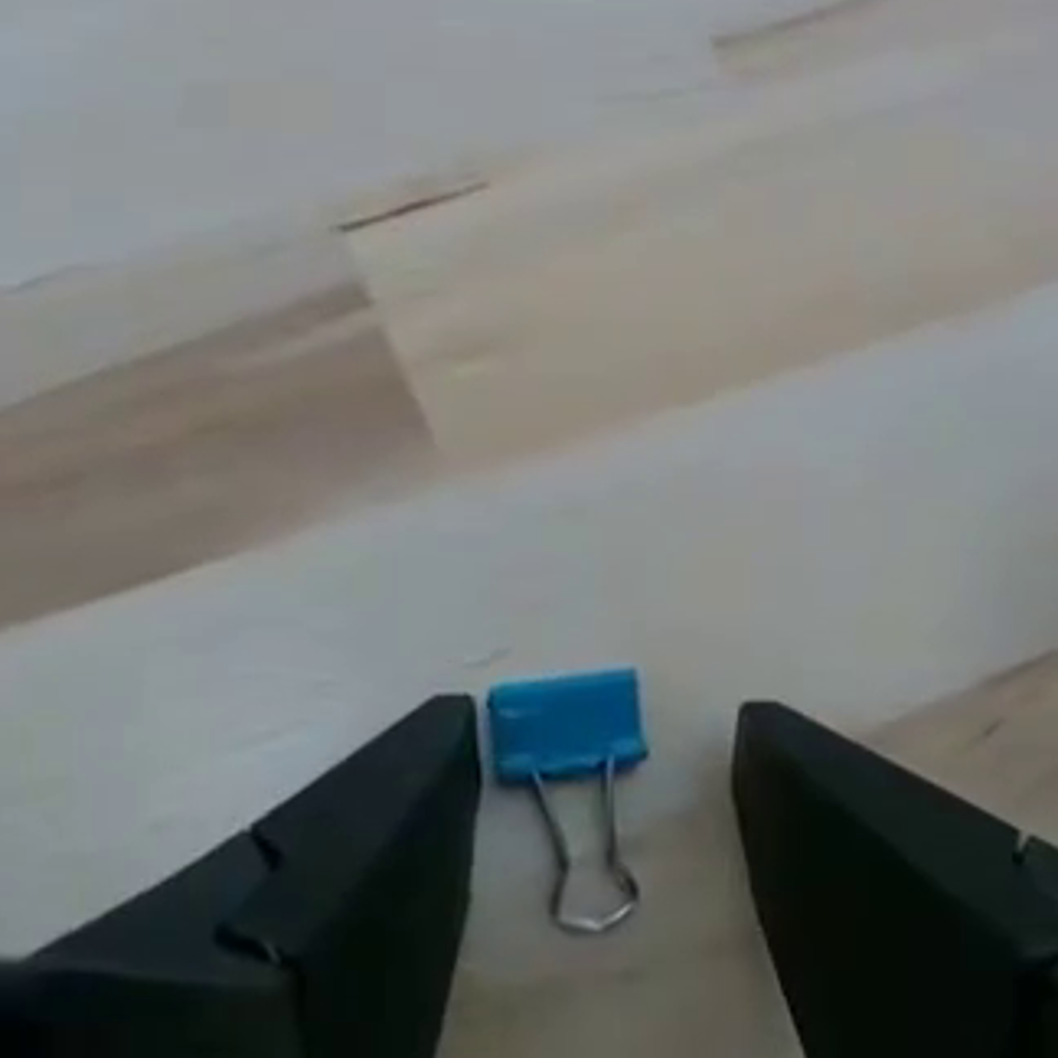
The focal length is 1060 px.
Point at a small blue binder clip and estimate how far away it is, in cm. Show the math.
Position in the image: (566, 723)
Edges: (559, 676), (591, 932)
Span in pixels = √((591 - 559)² + (932 - 676)²) = 258 px
True span ≈ 2.5 cm
Depth = focal length × true span / span in pixels = 1060 × 2.5 / 258 = 10.3 cm
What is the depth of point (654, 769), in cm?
10.7
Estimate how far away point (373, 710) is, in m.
0.107
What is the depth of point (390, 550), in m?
0.114
